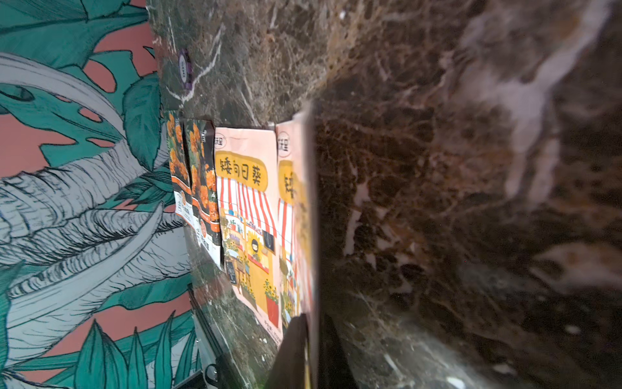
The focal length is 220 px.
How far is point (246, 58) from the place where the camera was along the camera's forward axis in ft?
0.493

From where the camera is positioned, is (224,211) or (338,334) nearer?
(338,334)

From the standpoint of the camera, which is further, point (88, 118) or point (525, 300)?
point (88, 118)

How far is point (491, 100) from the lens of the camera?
6.1cm

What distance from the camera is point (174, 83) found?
0.300 meters

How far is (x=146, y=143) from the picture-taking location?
425mm

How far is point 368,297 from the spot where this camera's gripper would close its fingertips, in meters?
0.032

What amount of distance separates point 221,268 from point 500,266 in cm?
27.1

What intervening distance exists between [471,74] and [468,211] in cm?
3.8

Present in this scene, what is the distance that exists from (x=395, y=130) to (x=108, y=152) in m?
0.503

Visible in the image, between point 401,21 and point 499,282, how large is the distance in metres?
0.085

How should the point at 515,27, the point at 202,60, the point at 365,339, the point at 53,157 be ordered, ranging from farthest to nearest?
the point at 53,157 → the point at 202,60 → the point at 365,339 → the point at 515,27

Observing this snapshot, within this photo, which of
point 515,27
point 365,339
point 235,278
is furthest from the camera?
point 235,278

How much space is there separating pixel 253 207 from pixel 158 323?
1.769 ft

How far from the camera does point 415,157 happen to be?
0.079m

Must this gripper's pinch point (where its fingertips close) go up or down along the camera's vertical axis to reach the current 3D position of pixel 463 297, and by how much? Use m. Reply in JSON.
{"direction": "up", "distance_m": 0.019}

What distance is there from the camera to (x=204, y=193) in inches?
10.22

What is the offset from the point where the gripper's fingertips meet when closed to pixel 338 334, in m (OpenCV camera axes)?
(0.018, 0.024, 0.035)

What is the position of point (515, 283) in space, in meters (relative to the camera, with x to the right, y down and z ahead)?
(0.061, 0.023, 0.064)

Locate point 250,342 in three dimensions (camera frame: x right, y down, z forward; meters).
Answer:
(-0.069, 0.160, 0.262)

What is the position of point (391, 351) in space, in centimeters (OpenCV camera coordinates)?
(4.0, 6.7, 10.3)

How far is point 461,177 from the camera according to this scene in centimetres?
6.9

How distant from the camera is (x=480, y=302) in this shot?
72mm

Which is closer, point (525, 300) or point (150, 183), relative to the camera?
point (525, 300)

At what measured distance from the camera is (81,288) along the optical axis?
415mm

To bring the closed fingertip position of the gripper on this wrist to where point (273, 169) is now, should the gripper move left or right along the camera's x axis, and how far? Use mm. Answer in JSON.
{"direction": "left", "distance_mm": 24}
